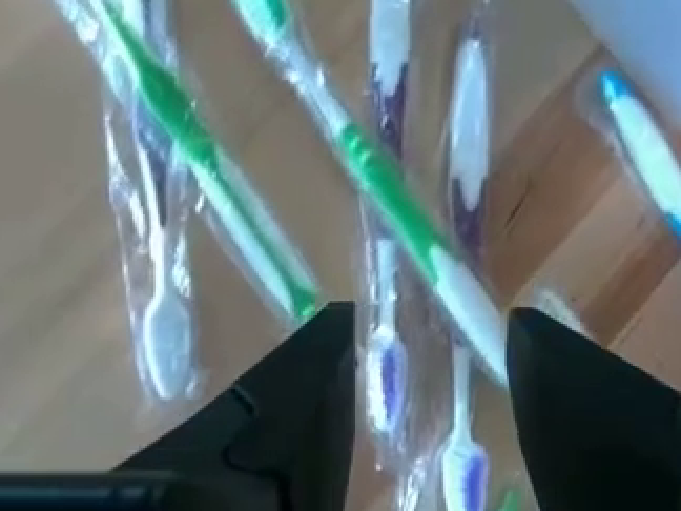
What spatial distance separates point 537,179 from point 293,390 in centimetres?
20.0

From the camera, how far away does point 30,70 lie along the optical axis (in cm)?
21.1

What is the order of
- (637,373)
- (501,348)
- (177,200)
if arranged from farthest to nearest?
1. (501,348)
2. (177,200)
3. (637,373)

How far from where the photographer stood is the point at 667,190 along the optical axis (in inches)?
10.28

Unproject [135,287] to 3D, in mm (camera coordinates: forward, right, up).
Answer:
(216, -64, -10)

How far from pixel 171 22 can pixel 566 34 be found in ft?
0.482

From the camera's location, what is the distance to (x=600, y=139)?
261mm

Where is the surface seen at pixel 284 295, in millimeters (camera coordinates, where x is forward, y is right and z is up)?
(222, -18, -13)

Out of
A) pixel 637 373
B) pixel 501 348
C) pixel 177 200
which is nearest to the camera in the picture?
pixel 637 373

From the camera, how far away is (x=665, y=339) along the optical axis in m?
0.272

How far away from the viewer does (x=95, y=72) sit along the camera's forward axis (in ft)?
0.704

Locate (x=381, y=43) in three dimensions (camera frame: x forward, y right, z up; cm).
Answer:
(23.1, 1.4, 7.3)

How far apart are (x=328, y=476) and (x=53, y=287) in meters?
0.161

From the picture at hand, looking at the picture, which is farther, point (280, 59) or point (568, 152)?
point (568, 152)

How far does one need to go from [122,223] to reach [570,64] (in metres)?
0.174

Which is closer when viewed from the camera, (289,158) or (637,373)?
(637,373)

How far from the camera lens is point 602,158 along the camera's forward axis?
0.857 feet

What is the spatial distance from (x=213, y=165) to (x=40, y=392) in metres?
0.088

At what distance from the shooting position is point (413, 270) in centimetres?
23.1

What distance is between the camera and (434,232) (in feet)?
0.748

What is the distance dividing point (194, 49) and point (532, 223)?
0.137 metres

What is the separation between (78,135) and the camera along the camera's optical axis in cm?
21.5
